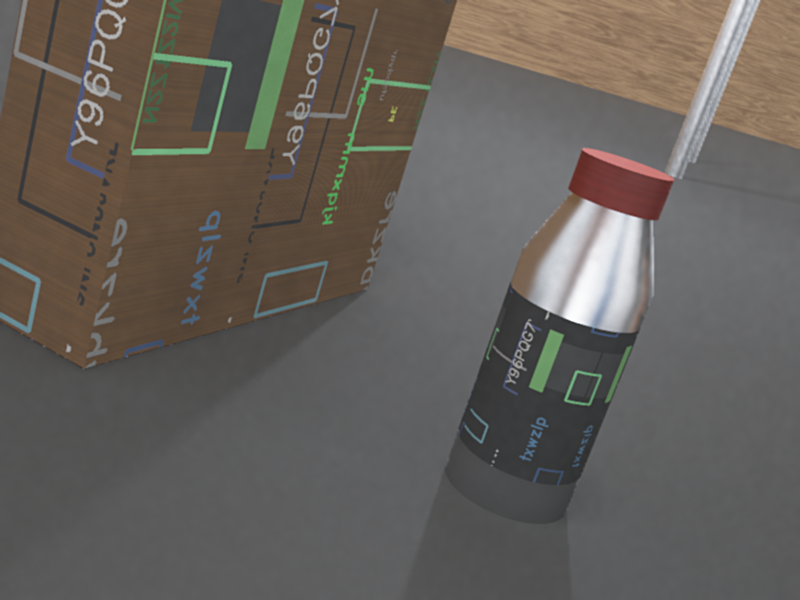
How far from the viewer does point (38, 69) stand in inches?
12.59

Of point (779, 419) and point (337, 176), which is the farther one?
point (779, 419)

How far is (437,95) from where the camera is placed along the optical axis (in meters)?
1.59

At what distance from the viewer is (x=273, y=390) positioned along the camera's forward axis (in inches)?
14.18

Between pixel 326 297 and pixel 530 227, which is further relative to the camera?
pixel 530 227

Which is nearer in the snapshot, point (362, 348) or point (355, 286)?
point (362, 348)

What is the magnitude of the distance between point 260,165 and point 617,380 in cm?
15.5

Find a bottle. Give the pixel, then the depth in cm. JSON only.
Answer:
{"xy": [561, 343], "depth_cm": 30.4}

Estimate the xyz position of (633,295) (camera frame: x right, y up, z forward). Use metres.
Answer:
(0.071, 0.001, 0.302)

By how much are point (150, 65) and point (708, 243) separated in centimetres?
79.6

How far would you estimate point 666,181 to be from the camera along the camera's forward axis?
11.78 inches

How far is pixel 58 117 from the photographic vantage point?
0.32 metres

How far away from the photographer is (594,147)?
1569 millimetres

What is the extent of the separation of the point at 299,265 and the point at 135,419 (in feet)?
0.46

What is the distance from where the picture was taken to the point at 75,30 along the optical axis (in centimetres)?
31.1

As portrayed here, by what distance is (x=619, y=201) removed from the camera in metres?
0.30

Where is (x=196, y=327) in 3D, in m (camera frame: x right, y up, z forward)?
(-0.078, -0.011, 0.380)

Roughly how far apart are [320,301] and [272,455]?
0.519 ft
